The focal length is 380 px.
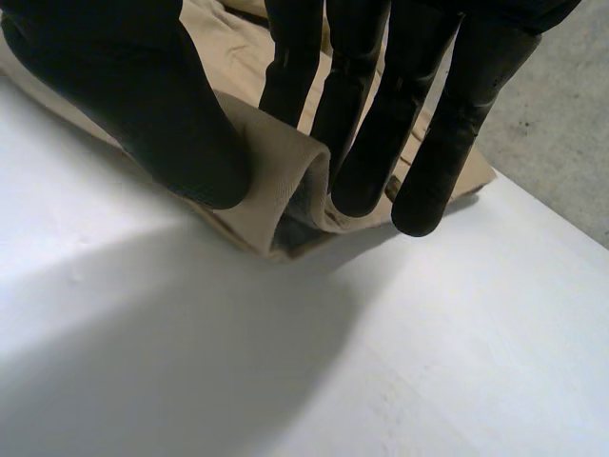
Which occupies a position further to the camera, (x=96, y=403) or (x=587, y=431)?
(x=587, y=431)

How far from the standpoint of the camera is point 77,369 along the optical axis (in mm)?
99

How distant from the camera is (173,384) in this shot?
0.107 meters

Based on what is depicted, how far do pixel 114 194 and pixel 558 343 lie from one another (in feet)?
0.871

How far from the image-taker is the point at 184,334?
0.394ft

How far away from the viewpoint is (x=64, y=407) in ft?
0.303

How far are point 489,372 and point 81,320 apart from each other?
0.577 feet

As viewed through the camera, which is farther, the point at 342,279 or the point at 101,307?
the point at 342,279

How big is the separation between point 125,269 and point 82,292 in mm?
16

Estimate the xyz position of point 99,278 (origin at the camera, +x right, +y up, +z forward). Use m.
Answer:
(-0.065, -0.017, 0.121)

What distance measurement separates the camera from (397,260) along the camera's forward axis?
0.714 ft

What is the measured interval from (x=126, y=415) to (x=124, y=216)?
2.96 inches

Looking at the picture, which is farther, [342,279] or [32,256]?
[342,279]

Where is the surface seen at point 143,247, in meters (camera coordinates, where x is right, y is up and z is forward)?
(-0.058, -0.008, 0.138)

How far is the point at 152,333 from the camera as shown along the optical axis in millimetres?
115

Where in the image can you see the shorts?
(276,143)

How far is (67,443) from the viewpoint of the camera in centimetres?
8.7

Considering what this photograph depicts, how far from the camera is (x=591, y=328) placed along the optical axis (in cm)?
27.6
